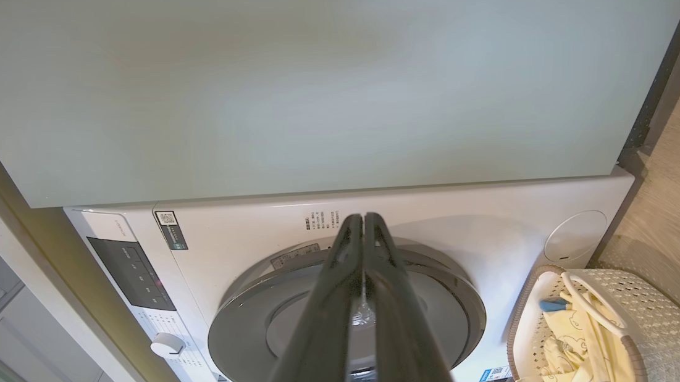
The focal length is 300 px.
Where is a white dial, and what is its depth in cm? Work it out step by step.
Location: (168, 345)
Endpoints: (154, 339), (180, 352)
Apparent size = √((180 - 154)² + (352 - 339)²) = 29 px
Real size ≈ 5.1 cm
Distance from the camera = focal length × real size / apparent size = 300 × 5.1 / 29 = 52.8 cm
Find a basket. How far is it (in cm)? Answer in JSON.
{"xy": [665, 340], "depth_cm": 34.3}
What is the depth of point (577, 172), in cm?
41.5
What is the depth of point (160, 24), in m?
0.270
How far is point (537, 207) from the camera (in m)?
0.440
